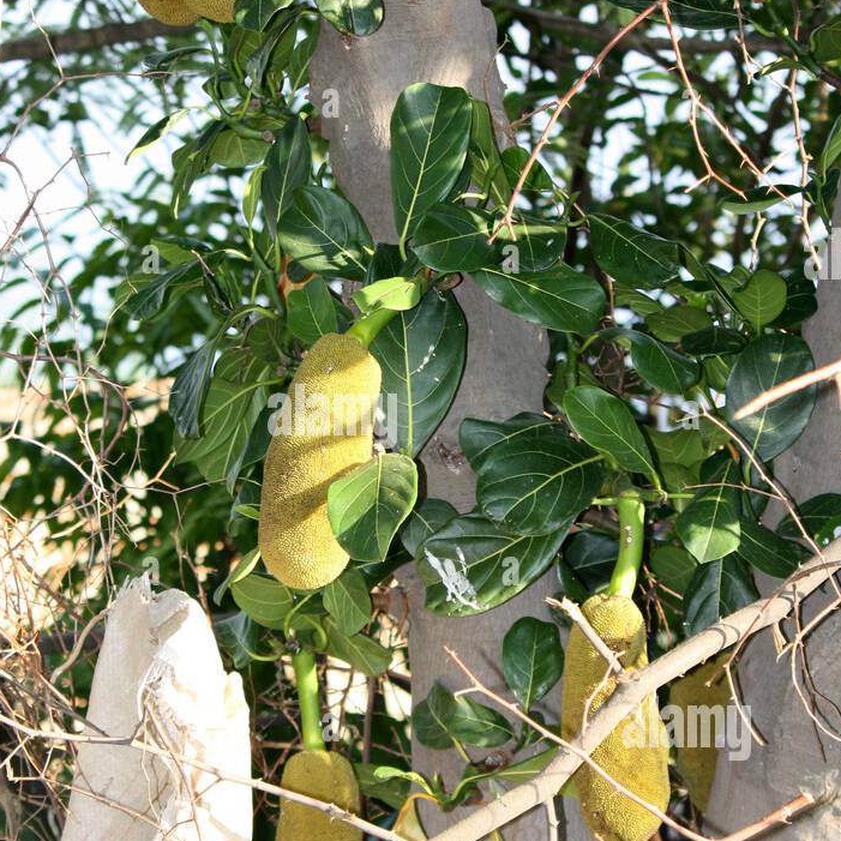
Operator: The yellow-green fruit at [316, 458] is how far from the camera? Roughly is fine.
Robot: 1.8 m.
Operator: Would the yellow-green fruit at [316, 458] make it through a 0.03 m-wide passage? Write 1 for yes and 0 for no.
Robot: 0
Operator: If you measured straight from the green leaf at [427, 150] to the yellow-green fruit at [316, 458] with a ruler, what would you get? Roughly is fine.
Robot: 0.3 m.
Operator: If I set the yellow-green fruit at [316, 458] beside the green leaf at [427, 150], which one is bigger?
Robot: The yellow-green fruit.
Operator: check: width of the green leaf at [427, 150] < 0.082 m? Write 1 for yes and 0 for no.
Robot: 1
